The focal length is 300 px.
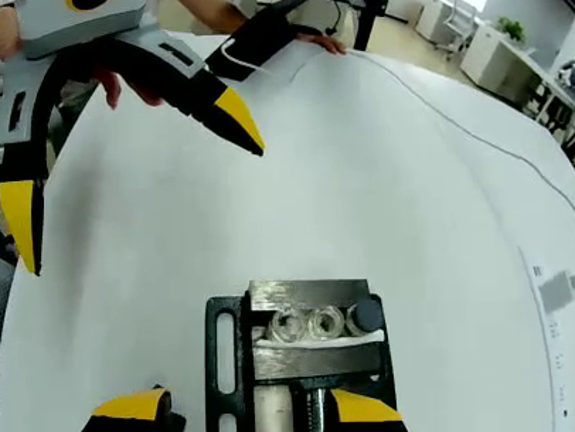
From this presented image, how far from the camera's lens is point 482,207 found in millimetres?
339

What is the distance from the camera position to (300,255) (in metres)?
0.246

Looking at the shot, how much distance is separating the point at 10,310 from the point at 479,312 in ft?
1.438

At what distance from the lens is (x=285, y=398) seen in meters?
0.157

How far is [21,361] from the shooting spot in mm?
143

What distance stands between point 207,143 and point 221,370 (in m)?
0.224

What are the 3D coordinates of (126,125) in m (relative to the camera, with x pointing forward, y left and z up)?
(0.306, 0.183, 0.112)

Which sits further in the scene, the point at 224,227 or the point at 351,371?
the point at 224,227

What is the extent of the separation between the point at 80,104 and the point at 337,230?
825 millimetres

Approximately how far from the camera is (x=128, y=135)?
0.296m

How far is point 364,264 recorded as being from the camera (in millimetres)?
253

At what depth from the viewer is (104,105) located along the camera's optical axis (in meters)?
0.326

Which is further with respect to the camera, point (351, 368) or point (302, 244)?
point (302, 244)

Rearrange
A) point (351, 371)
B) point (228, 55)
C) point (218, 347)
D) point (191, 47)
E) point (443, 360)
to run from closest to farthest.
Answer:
point (351, 371)
point (218, 347)
point (443, 360)
point (228, 55)
point (191, 47)

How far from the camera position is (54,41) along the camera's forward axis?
107 mm

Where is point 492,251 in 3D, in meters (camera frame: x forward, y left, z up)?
(0.300, -0.249, -0.033)

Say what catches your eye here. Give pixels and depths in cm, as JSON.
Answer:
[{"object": "vials", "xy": [299, 322], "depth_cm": 16.6}]

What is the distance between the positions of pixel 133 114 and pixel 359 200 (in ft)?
0.917
